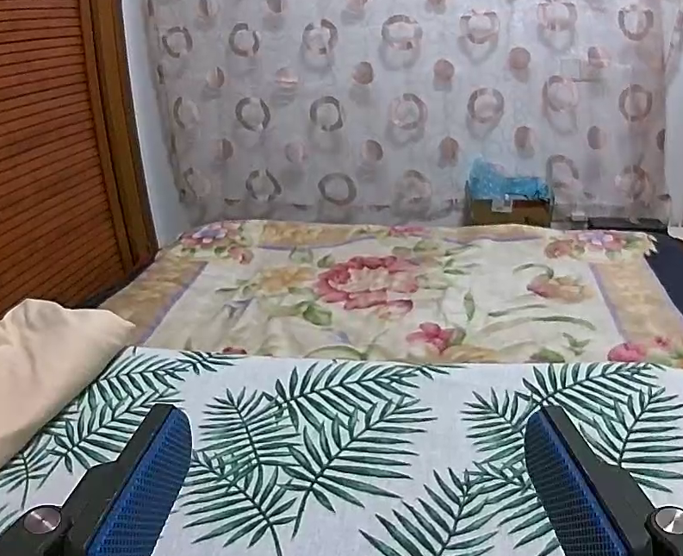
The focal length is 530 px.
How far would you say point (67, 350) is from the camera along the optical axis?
0.440m

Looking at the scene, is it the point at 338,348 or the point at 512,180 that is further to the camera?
the point at 512,180

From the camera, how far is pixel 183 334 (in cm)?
104.3

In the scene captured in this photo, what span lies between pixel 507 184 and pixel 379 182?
518 mm

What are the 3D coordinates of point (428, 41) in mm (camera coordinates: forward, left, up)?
(1875, -326, 900)

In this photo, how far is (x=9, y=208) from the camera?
96.3cm

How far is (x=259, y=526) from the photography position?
0.995 feet

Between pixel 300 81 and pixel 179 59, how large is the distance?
0.548 metres

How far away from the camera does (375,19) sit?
187.3cm

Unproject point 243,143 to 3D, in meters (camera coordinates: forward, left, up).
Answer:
(2.175, 0.416, 0.564)

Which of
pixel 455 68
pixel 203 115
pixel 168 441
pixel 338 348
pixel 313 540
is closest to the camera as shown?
pixel 168 441

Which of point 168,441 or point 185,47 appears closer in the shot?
point 168,441

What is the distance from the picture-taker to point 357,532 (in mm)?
294

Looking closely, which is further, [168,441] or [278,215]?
[278,215]

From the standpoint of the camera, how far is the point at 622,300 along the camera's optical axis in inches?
40.98

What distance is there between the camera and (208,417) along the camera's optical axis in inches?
15.85

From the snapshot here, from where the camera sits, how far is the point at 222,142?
2.190 m

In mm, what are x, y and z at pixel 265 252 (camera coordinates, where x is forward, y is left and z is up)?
(1443, 206, 70)

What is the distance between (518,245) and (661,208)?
1.011 m

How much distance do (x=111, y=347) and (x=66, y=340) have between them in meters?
0.045

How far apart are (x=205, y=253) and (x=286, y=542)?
1.197 m

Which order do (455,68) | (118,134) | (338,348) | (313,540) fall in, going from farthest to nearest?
1. (455,68)
2. (118,134)
3. (338,348)
4. (313,540)

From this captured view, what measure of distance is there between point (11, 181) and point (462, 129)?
1.598 metres
